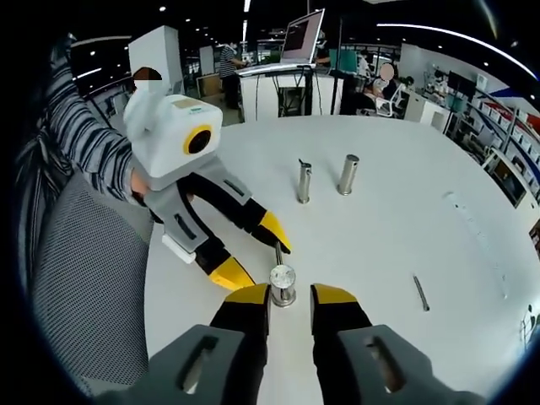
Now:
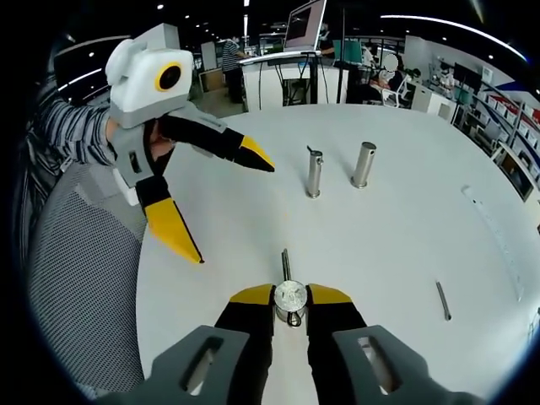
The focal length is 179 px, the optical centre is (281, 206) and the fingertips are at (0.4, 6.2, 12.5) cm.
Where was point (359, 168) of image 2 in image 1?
[344, 177]
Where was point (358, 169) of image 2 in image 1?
[343, 178]
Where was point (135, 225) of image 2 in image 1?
[143, 229]
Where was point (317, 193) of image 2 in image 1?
[307, 199]
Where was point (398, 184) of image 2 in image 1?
[381, 191]
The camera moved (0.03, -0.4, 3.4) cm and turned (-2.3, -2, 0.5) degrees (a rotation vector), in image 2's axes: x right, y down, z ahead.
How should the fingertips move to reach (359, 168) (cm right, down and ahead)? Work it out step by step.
Same point in image 1: (344, 177)
Lens distortion: small
With the camera's turn undone = (344, 177) rotated by (2.3, 2, -0.5) degrees = (351, 169)
Parallax in x = 351 - 359 = -8 px, too small to triangulate
Estimated depth ≈ 21.6 cm
Right of the camera ≈ 10.3 cm
Down from the camera ≈ -5.0 cm
Offset = (right, down, depth) - fingertips = (10.3, -5.0, 21.6) - (0.4, 6.2, 12.5) = (9.9, -11.2, 9.1) cm
Between the fingers? no
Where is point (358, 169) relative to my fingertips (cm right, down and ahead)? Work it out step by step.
Same point in image 1: (343, 178)
Lens distortion: small
With the camera's turn undone = (343, 178) rotated by (2.3, 2, -0.5) degrees = (350, 170)
Parallax in x = 350 - 358 = -8 px, too small to triangulate
Estimated depth ≈ 21.9 cm
Right of the camera ≈ 10.2 cm
Down from the camera ≈ -5.0 cm
Offset = (right, down, depth) - fingertips = (10.2, -5.0, 21.9) - (0.4, 6.2, 12.5) = (9.8, -11.2, 9.4) cm
Between the fingers? no
